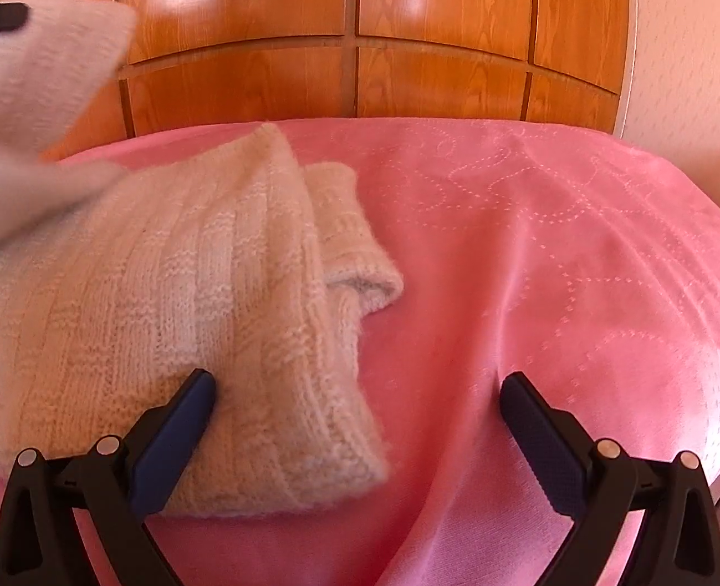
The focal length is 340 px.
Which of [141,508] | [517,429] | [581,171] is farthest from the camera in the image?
[581,171]

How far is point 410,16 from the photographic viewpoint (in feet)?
1.419

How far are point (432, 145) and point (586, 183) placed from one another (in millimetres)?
202

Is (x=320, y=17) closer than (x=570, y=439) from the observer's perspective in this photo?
No

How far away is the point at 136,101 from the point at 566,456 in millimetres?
637

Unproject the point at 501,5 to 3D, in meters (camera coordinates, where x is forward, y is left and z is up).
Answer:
(0.433, -0.273, 0.536)

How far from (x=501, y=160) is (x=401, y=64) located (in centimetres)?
28.7

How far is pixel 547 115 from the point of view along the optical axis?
2.067 ft

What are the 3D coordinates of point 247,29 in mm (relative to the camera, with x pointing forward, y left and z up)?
(388, 171, 400)

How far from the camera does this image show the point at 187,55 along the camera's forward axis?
385mm

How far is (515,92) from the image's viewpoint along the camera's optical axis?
0.578 metres

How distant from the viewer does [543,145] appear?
432 millimetres

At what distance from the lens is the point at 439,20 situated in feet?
1.462

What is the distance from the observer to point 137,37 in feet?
1.086

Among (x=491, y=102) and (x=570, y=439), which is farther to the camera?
(x=491, y=102)

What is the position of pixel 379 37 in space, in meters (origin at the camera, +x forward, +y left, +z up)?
(0.454, -0.034, 0.423)

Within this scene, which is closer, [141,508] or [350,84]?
[141,508]

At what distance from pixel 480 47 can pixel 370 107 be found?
0.255 m

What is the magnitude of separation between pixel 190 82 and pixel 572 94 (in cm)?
81.1

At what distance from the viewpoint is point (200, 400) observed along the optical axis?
3.73 inches

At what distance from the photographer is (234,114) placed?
47.6 cm

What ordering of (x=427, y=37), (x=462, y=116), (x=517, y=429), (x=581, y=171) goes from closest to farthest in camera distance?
1. (x=517, y=429)
2. (x=581, y=171)
3. (x=427, y=37)
4. (x=462, y=116)

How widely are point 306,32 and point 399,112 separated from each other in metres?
0.224
